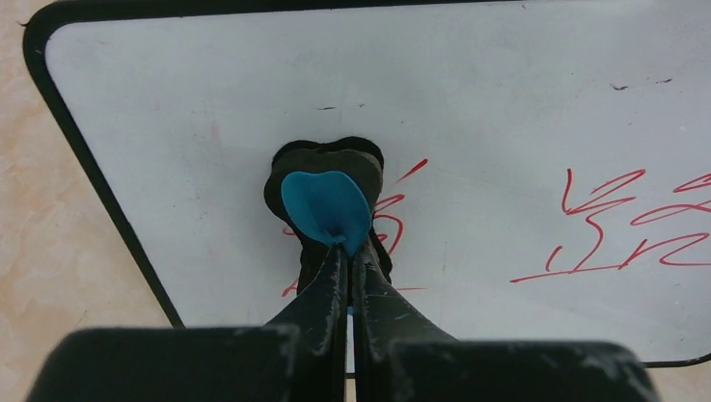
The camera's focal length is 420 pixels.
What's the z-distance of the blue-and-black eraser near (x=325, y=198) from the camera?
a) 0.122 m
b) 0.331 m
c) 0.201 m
a) 0.122 m
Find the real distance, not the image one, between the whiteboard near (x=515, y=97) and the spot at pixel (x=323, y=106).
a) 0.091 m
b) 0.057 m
b) 0.057 m
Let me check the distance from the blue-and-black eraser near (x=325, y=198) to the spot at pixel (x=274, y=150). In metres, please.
0.025 m
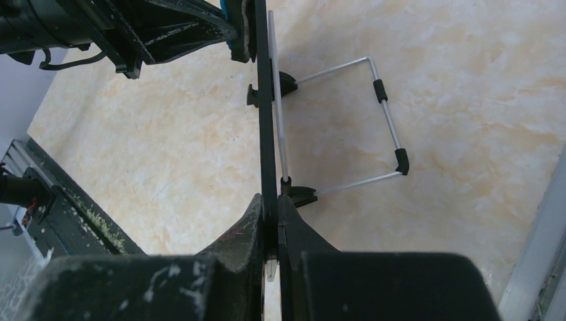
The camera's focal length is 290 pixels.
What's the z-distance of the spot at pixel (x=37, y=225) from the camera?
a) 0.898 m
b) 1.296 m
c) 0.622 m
c) 0.622 m
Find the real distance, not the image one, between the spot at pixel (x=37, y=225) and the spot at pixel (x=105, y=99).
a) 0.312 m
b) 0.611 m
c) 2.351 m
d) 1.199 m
a) 0.312 m
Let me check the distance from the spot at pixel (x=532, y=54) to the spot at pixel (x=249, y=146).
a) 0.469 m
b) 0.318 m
b) 0.318 m
